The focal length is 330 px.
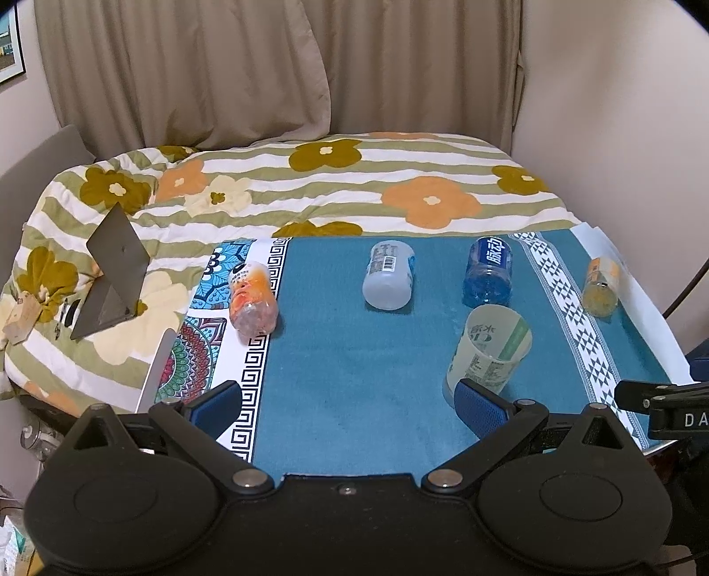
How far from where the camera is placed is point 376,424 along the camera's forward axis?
0.32m

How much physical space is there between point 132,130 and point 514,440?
175.0 cm

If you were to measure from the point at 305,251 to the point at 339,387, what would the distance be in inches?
9.29

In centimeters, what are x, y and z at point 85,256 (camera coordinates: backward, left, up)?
(-76.9, 80.5, 15.6)

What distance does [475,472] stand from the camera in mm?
61

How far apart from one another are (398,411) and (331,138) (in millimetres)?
1194

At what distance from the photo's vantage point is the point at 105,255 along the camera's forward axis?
0.58 metres

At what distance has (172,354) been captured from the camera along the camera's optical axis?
36.6cm

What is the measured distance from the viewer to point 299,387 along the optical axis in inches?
13.79

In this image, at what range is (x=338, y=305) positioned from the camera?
426 mm

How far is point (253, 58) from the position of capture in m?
1.01

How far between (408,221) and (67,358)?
0.97 metres

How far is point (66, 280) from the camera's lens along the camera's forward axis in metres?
0.70

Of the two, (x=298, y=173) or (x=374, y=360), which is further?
(x=298, y=173)

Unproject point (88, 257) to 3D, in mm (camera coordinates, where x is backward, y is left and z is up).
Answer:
(-774, 797, 153)

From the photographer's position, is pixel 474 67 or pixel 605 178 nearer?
pixel 605 178

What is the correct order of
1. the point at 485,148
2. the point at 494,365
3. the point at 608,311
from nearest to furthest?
the point at 494,365 < the point at 608,311 < the point at 485,148

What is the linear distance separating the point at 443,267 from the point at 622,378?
30.9 cm

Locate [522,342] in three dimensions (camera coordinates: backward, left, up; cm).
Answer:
(-26.5, -15.6, -3.1)

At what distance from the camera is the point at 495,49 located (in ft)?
3.38

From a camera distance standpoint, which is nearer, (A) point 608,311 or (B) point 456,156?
(A) point 608,311

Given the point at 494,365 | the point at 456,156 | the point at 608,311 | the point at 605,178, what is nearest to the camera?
the point at 494,365

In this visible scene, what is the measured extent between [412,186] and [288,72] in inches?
28.94
